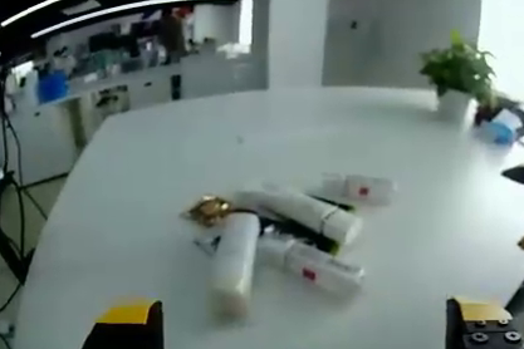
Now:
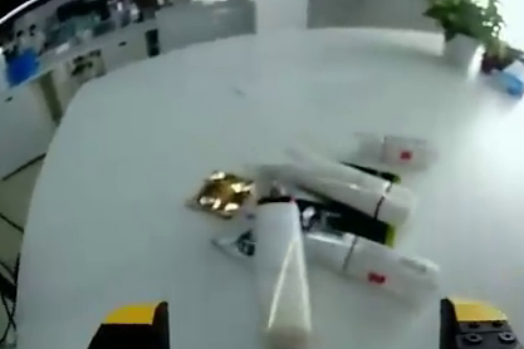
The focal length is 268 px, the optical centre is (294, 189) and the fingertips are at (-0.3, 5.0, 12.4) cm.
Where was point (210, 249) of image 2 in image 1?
[192, 247]
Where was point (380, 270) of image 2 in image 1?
[311, 267]
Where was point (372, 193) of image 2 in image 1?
[318, 215]
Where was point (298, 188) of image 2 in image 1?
[262, 209]
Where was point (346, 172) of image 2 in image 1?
[303, 199]
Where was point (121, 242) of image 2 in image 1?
[125, 237]
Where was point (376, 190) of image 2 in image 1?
[322, 212]
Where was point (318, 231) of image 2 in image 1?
[269, 239]
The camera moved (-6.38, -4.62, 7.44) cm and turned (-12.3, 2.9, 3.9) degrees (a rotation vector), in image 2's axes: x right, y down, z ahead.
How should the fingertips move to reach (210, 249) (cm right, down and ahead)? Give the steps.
In image 1: (192, 247)
Lens distortion: small
Without the rotation = (192, 247) rotated by (12.3, -2.9, -3.9) degrees = (181, 196)
Disparity in y = 196 - 249 = -53 px
Pixels from centre = 196 - 189 = 7 px
Depth = (focal length * move down - pixels from centre * move ahead) / disparity = (268 * (-4.62) - 7 * 7.44) / (-53) = (-1238.16 - 52.08) / (-53) = -1290.24 / (-53) = 24.3 cm
Right of the camera ~ -8.0 cm
Down from the camera ~ 5.7 cm
From the fingertips = (right, down, depth) - fingertips = (-8.0, 5.7, 24.3) - (-0.3, 5.0, 12.4) = (-7.7, 0.7, 11.9) cm
If I closed now, would that point be between the fingertips? no
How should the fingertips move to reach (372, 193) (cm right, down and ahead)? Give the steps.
In image 1: (318, 215)
Lens distortion: small
Without the rotation = (318, 215) rotated by (12.3, -2.9, -3.9) degrees = (304, 156)
Disparity in x = 304 - 372 = -68 px
Pixels from centre = 304 - 294 = 10 px
Depth = (focal length * move right - pixels from centre * move ahead) / disparity = (268 * (-6.38) - 10 * 7.44) / (-68) = (-1709.84 - 74.4) / (-68) = -1784.24 / (-68) = 26.2 cm
Right of the camera ~ 7.9 cm
Down from the camera ~ 0.4 cm
From the fingertips = (right, down, depth) - fingertips = (7.9, 0.4, 26.2) - (-0.3, 5.0, 12.4) = (8.2, -4.6, 13.8) cm
If I closed now, would that point be between the fingertips? no
